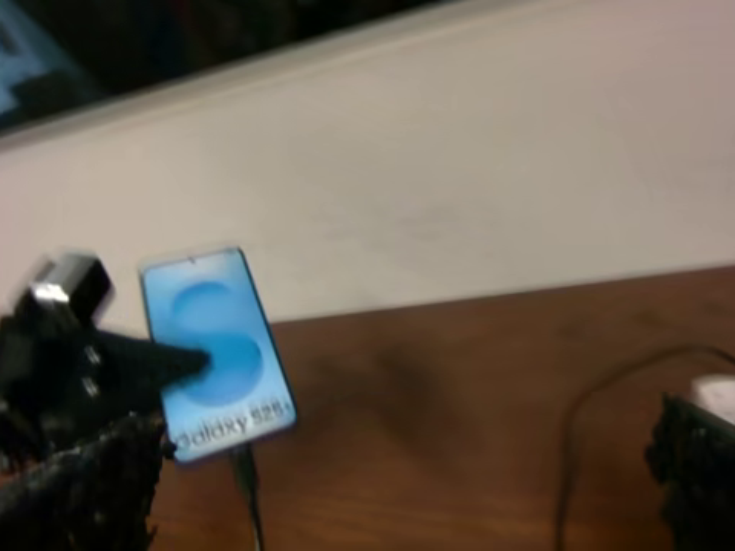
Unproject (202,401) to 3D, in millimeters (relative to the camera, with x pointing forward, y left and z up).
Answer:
(301, 98, -75)

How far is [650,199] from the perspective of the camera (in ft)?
1.94

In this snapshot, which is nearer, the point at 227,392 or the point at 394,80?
the point at 227,392

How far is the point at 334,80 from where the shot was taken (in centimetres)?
56.9

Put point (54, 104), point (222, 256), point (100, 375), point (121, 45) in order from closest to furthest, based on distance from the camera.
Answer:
1. point (100, 375)
2. point (222, 256)
3. point (121, 45)
4. point (54, 104)

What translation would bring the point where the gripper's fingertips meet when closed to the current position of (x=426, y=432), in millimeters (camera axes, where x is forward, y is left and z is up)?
(463, -63, -142)

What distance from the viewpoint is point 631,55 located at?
0.51 metres

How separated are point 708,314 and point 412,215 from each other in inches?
14.72

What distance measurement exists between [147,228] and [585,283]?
2.056 ft

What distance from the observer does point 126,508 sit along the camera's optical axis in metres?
0.09

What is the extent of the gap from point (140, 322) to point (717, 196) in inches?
34.32

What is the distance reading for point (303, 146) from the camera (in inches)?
24.46

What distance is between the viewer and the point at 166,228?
73.0 centimetres

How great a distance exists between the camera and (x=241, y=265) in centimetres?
37.3

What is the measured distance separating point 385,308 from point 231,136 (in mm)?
323

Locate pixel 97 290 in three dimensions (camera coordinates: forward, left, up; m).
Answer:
(0.349, 0.185, -0.010)

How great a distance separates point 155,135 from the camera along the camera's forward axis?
25.43 inches

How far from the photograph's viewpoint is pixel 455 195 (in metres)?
0.63

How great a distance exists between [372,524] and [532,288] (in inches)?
14.95

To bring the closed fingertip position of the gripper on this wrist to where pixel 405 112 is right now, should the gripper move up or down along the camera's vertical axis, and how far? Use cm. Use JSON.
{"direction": "up", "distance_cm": 22.5}

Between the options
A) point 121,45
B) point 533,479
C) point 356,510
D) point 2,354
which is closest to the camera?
point 2,354

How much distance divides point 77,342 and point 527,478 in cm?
40.4

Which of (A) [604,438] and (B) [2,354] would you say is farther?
(A) [604,438]

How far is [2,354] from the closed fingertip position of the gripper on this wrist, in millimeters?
265

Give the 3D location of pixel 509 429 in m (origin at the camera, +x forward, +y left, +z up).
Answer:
(0.525, -0.152, -0.165)

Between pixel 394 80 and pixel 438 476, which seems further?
pixel 394 80

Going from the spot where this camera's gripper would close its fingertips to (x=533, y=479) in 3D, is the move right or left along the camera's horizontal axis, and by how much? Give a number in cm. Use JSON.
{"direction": "right", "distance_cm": 15.7}
